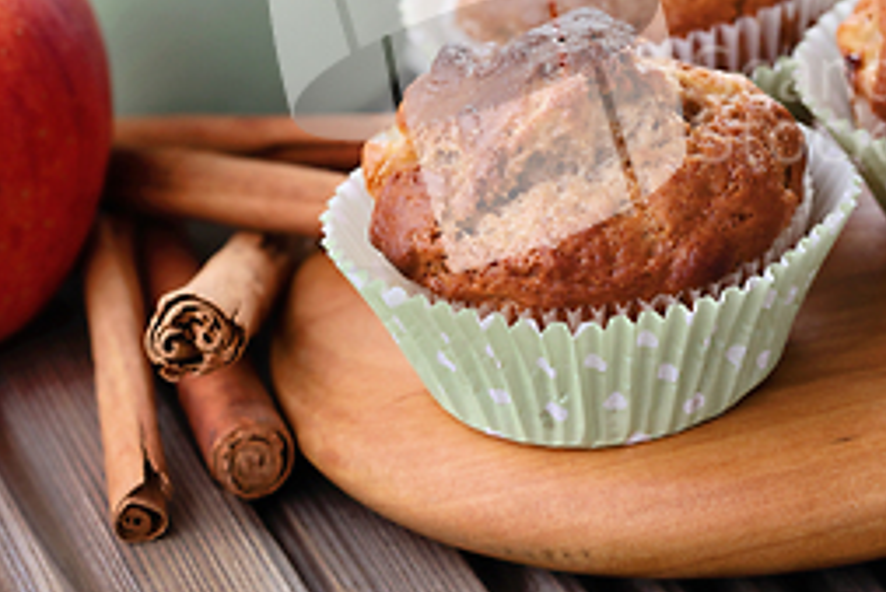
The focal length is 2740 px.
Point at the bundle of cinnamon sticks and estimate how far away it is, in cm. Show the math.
Position in the image: (197, 299)
Opposite edges: (152, 537), (232, 120)
Apparent size = sqrt((232 - 152)**2 + (537 - 120)**2) = 425 px
Physical size ~ 6.3 cm
Depth = focal length * physical size / apparent size = 2740 * 6.3 / 425 = 40.6 cm
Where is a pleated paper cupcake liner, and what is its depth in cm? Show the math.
Position in the image: (611, 352)
Opposite edges: (407, 352), (793, 317)
Apparent size = sqrt((793 - 407)**2 + (352 - 317)**2) = 388 px
Physical size ~ 5.3 cm
Depth = focal length * physical size / apparent size = 2740 * 5.3 / 388 = 37.4 cm
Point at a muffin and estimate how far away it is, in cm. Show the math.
Position in the image: (590, 236)
Opposite edges: (323, 236), (835, 236)
Apparent size = 835 - 323 = 512 px
Physical size ~ 6.9 cm
Depth = focal length * physical size / apparent size = 2740 * 6.9 / 512 = 36.9 cm
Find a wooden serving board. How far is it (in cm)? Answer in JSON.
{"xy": [852, 408], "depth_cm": 38.2}
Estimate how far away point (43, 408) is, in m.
0.41
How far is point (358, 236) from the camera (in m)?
0.38
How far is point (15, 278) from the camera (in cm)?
40.3
